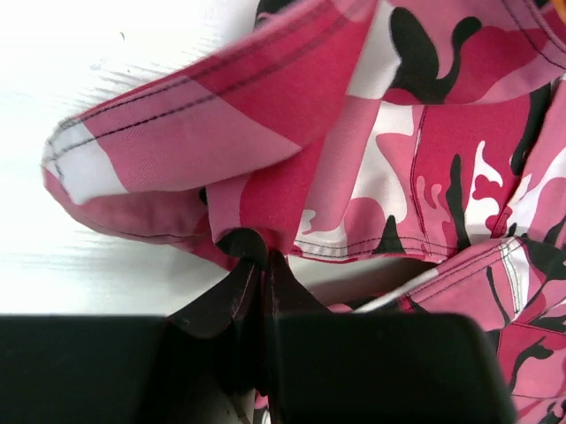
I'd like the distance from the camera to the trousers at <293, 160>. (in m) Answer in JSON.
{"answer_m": 0.130}
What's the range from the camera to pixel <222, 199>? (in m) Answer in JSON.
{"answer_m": 0.137}
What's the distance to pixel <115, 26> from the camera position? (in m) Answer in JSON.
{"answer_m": 0.161}
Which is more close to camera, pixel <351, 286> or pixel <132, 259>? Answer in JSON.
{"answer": "pixel <132, 259>"}
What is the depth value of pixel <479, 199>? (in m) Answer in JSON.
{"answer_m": 0.257}
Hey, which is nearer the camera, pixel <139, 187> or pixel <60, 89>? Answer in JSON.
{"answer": "pixel <139, 187>"}
